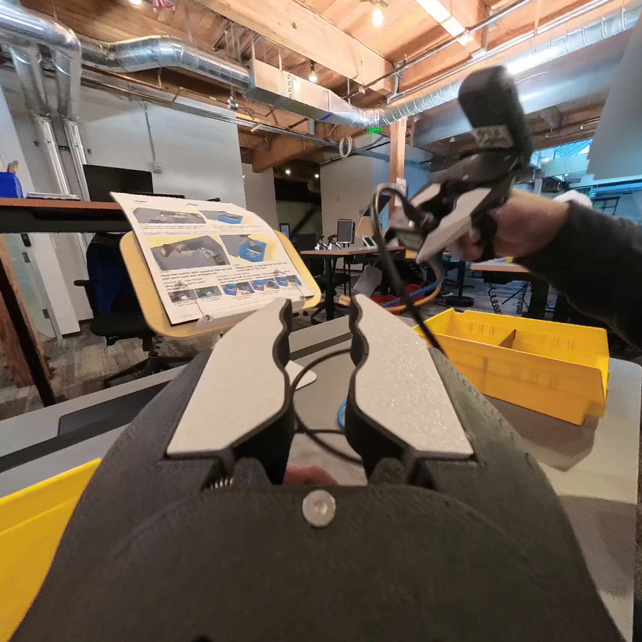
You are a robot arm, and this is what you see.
farther from viewpoint the switch near [404, 236] vs the spot at pixel [454, 7]:
The spot at pixel [454, 7].
Euclidean distance the switch near [404, 236] to the spot at pixel [117, 547]:
1.0 ft.
measured depth of the spot at pixel [121, 212]:
4.7 ft.
